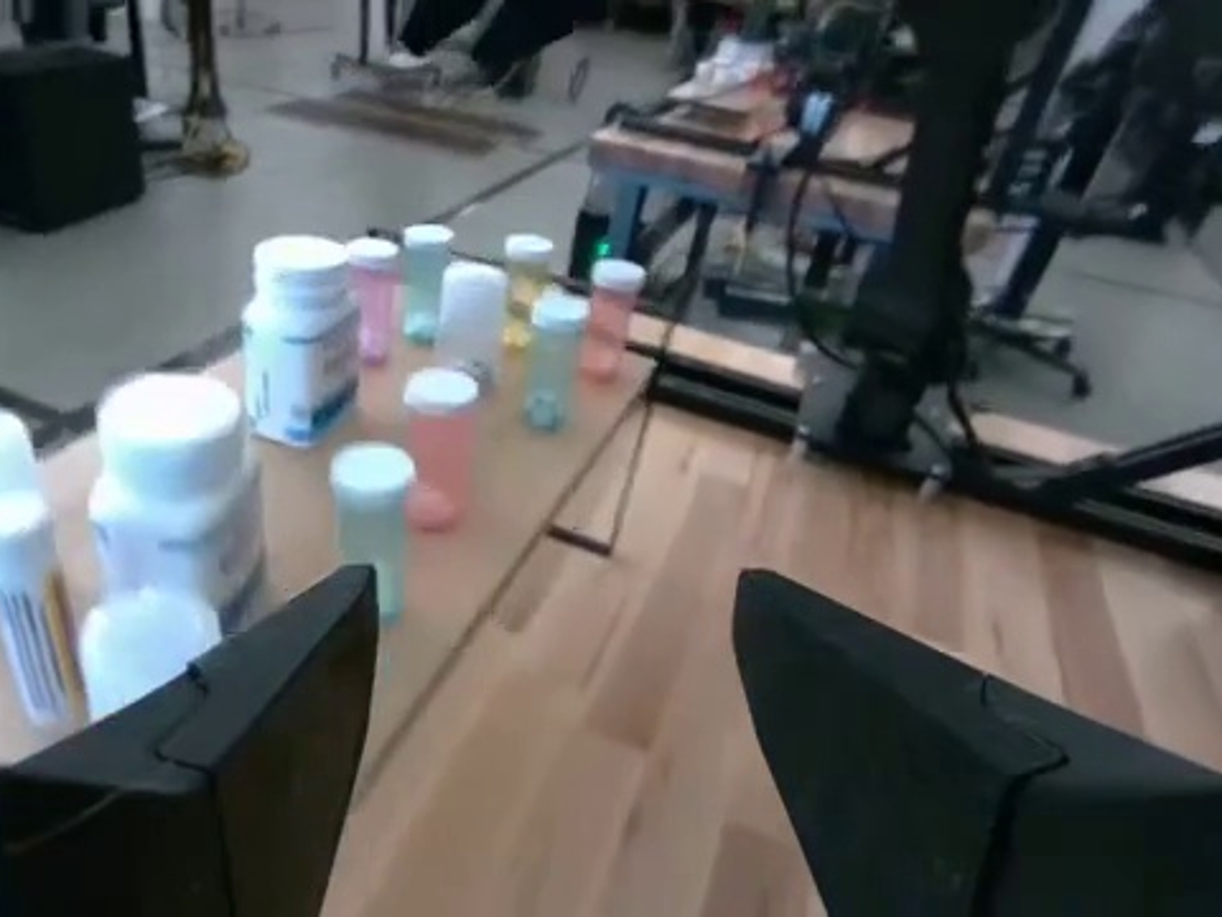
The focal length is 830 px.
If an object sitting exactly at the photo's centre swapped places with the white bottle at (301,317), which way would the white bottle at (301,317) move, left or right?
Right
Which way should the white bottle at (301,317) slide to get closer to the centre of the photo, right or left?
Right
